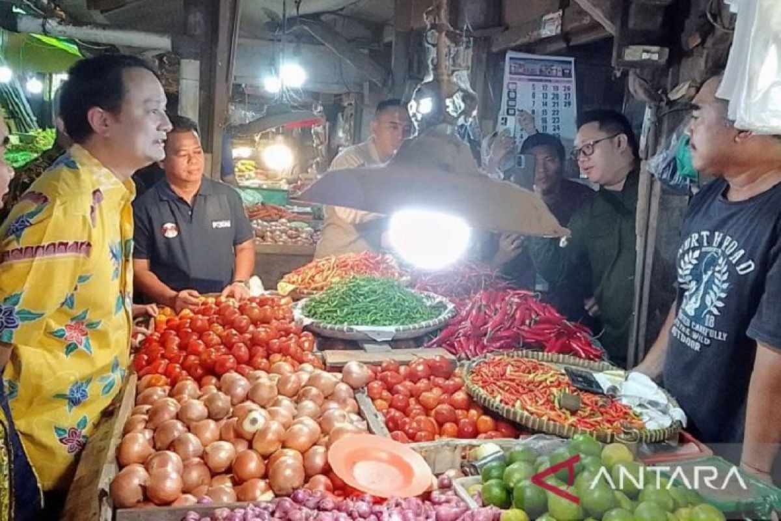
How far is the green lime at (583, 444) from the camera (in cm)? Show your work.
Endpoints: (570, 441), (601, 447)
Actual size ≈ 10.8 cm
Size in the image = √((601 - 570)² + (447 - 441)²) = 32 px
Focal length ≈ 650 px
Depth = focal length × actual size / size in the image = 650 × 10.8 / 32 = 219.4 cm
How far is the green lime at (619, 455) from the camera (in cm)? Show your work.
Endpoints: (600, 455), (634, 455)
Actual size ≈ 10.7 cm
Size in the image = 634 - 600 = 34 px
Depth = focal length × actual size / size in the image = 650 × 10.7 / 34 = 204.6 cm
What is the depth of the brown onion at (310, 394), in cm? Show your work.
Endpoints: (296, 396), (324, 396)
Actual size ≈ 12.2 cm
Size in the image = 324 - 296 = 28 px
Depth = focal length × actual size / size in the image = 650 × 12.2 / 28 = 283.2 cm
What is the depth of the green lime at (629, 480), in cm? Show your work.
Endpoints: (632, 461), (632, 498)
Actual size ≈ 11.0 cm
Size in the image = 498 - 461 = 37 px
Depth = focal length × actual size / size in the image = 650 × 11.0 / 37 = 193.2 cm
